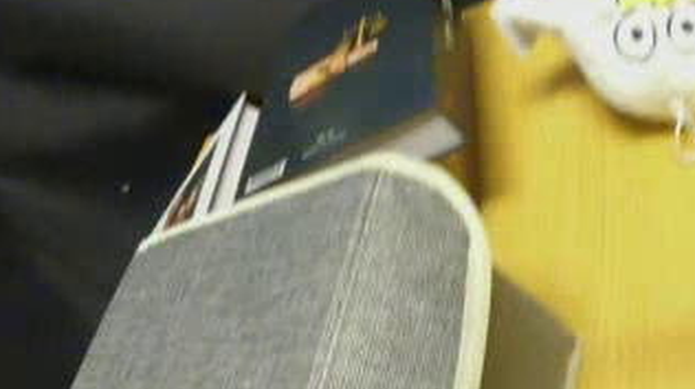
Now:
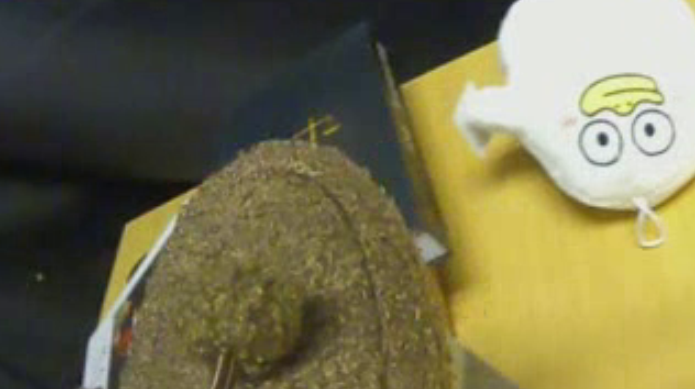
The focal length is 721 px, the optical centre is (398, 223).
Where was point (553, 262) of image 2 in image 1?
[589, 177]
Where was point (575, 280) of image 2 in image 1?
[609, 197]
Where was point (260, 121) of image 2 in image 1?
[323, 25]
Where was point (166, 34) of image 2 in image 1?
out of view
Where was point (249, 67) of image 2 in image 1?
out of view
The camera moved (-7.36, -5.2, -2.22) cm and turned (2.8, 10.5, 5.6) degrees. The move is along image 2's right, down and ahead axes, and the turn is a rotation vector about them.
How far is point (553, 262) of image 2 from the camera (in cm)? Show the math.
Same point in image 1: (589, 177)
Lens distortion: too large to triangulate
Estimated depth ≈ 50.1 cm
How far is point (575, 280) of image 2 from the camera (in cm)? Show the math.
Same point in image 1: (609, 197)
Lens distortion: too large to triangulate
Estimated depth ≈ 48.2 cm
